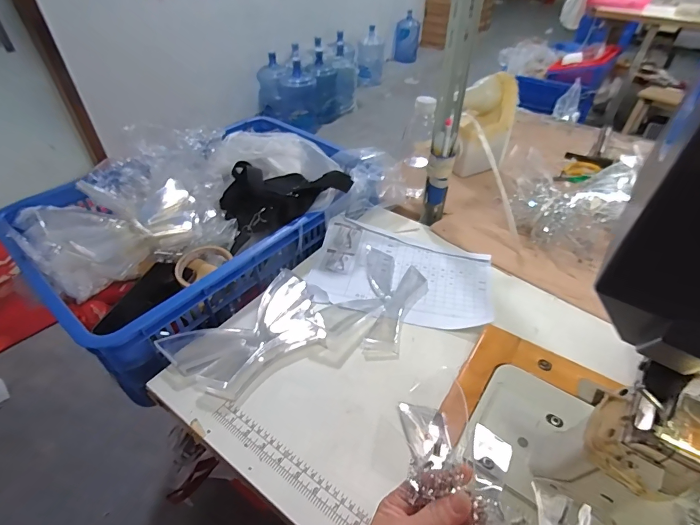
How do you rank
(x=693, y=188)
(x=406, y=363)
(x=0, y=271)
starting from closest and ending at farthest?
(x=693, y=188), (x=406, y=363), (x=0, y=271)

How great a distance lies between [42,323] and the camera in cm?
138.5

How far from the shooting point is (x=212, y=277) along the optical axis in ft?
1.79

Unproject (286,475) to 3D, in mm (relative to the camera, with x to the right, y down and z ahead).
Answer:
(-68, 227, 398)

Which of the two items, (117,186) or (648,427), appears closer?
(648,427)

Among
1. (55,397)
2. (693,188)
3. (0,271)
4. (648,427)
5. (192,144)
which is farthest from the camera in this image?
(0,271)

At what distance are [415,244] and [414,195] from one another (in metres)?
0.17

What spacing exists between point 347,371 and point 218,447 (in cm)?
17.6

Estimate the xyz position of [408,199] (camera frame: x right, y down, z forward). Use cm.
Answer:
(12.3, -13.3, 80.2)

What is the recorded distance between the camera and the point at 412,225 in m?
0.74

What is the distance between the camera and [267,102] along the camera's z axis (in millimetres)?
2541

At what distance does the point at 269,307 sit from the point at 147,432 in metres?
0.83

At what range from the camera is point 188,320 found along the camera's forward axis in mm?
554

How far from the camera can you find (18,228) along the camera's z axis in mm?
619

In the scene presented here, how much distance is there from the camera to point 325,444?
1.382ft

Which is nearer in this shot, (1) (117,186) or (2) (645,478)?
(2) (645,478)

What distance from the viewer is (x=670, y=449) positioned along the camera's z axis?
0.25m

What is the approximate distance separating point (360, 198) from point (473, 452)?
45.8cm

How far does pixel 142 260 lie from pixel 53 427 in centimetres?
89.7

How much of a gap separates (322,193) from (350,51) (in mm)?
2337

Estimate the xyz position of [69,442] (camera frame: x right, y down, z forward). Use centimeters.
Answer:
(-80.1, 51.2, 106.4)

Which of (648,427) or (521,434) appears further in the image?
(521,434)

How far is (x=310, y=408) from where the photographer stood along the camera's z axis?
454 mm
